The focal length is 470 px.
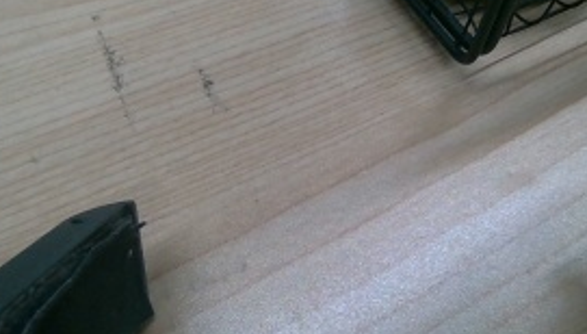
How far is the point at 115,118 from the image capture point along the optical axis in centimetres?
12.3

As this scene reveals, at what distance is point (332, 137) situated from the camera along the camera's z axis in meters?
0.117

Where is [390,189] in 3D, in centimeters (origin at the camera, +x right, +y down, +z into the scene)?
(2.3, 0.5, 10.9)

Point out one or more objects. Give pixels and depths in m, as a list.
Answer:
- wooden table (319, 257): 0.102 m

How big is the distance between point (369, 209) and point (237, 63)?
5.5 cm

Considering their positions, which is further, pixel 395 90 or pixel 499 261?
pixel 395 90

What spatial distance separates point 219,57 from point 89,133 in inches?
1.53

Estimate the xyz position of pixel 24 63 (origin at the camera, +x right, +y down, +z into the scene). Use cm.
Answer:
(-7.3, -2.8, 13.3)

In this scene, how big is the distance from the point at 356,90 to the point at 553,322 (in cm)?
7.1

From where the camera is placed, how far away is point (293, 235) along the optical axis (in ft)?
0.343

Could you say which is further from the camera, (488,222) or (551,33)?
(551,33)

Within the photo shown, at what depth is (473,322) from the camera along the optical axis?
0.304 ft

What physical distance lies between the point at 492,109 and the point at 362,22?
0.044m

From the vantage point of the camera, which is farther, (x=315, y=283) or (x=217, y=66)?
(x=217, y=66)

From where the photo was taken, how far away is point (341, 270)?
0.100 meters

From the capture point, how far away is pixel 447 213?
0.105 metres

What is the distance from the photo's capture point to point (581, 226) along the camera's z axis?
0.101m

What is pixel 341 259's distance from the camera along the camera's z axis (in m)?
0.101
